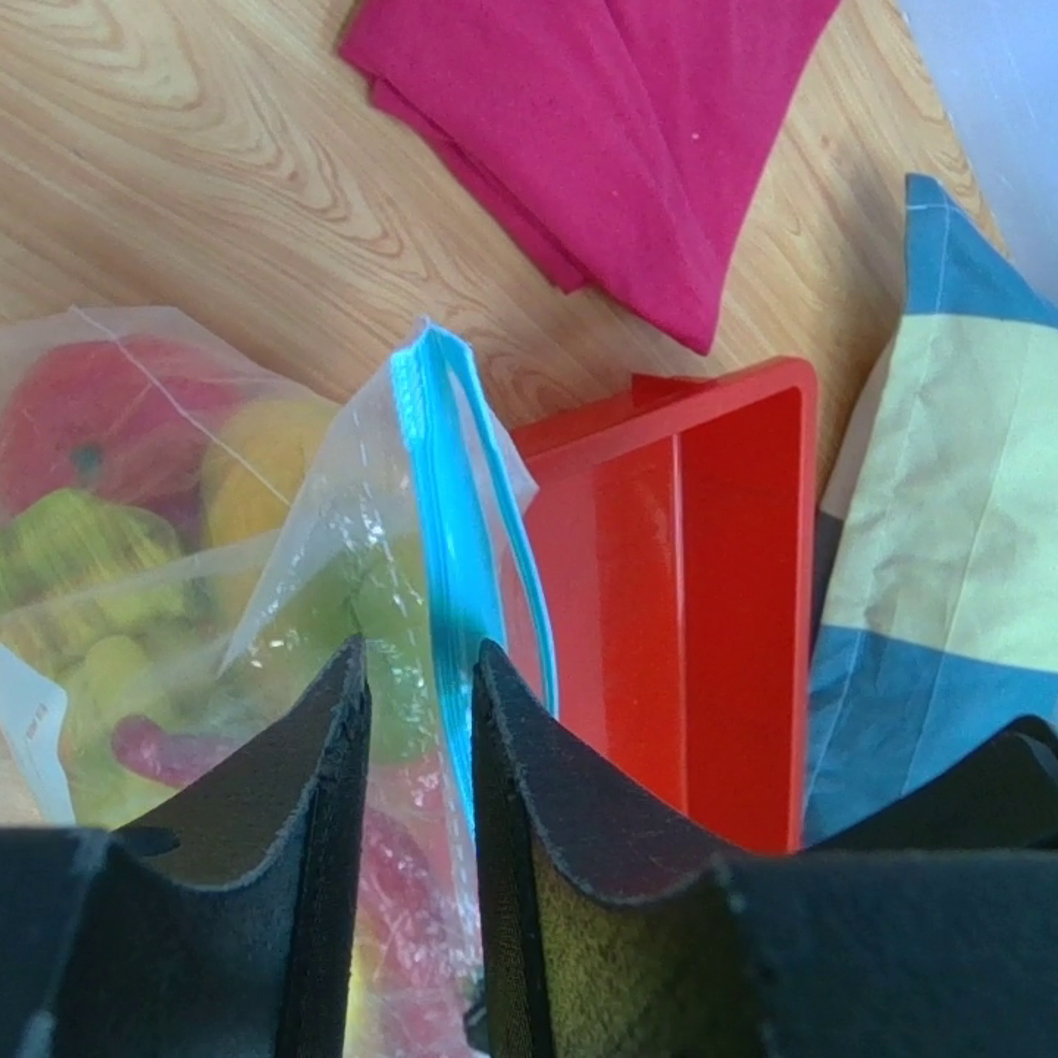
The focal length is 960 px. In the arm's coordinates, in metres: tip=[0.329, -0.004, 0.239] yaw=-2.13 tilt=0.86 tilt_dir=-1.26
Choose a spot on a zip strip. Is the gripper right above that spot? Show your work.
Zip strip: pixel (445, 487)
Spot straight below the gripper: (403, 649)
Offset right in the picture ≈ 0.008 m
Offset up in the picture ≈ 0.026 m
Picture right, in the arm's axes = (cos(yaw), sin(yaw)) = (cos(-2.13), sin(-2.13)) = (-0.531, -0.848)
Picture up, in the arm's axes = (-sin(yaw), cos(yaw)) = (0.848, -0.531)
Move = offset right × picture right + offset up × picture up = 0.008 × (-0.531, -0.848) + 0.026 × (0.848, -0.531) = (0.018, -0.021) m
New position = tip + move = (0.329, -0.004) + (0.018, -0.021) = (0.347, -0.025) m
Length of the move = √(0.018² + (-0.021)²) = 0.028 m
Lined up (within 0.02 m)? 0.028 ≥ 0.02, so no
